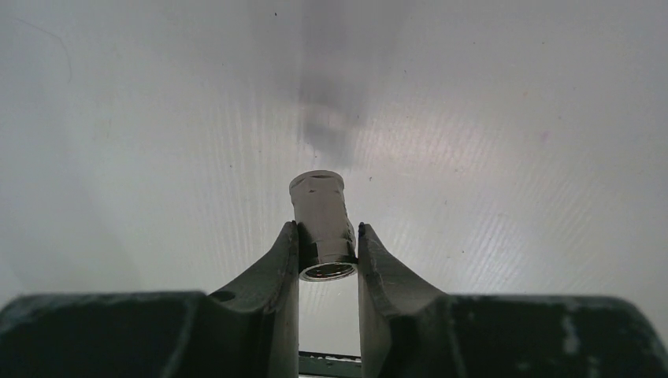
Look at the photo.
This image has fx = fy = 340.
- From fingertips to the small grey metal fitting near [328, 260], what's the distance? In inches, please. Round it.
- 1 in
